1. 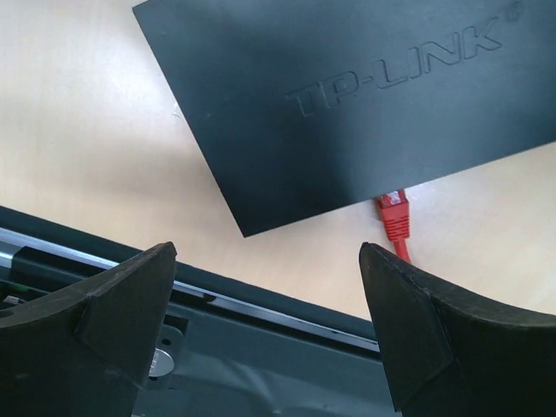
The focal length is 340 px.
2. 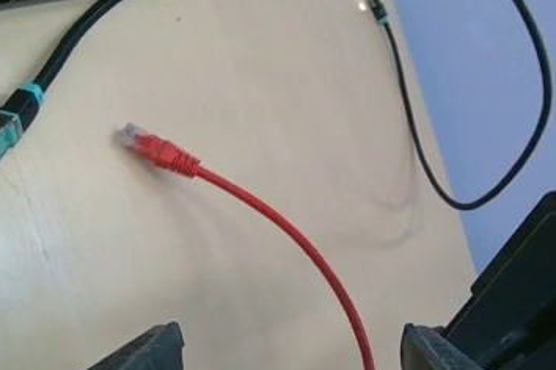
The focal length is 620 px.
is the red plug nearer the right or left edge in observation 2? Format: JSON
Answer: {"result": "left"}
